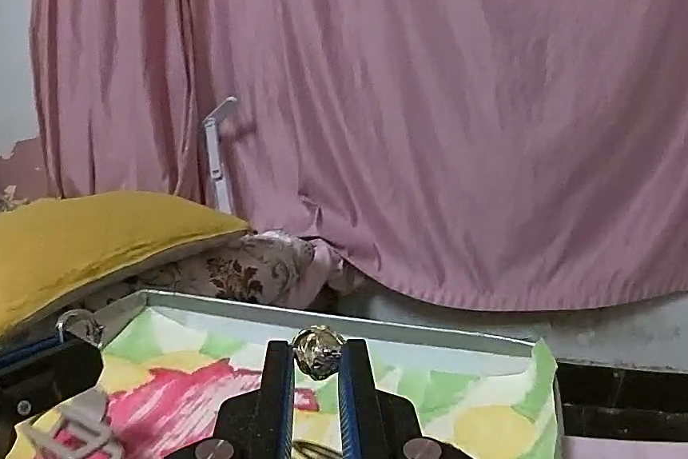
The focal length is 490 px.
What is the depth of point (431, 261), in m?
1.358
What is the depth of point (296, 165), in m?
1.455
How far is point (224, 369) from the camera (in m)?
0.368
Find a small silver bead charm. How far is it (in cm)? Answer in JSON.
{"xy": [319, 352], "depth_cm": 12.6}
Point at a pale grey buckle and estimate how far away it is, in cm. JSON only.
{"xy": [77, 432], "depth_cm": 24.8}
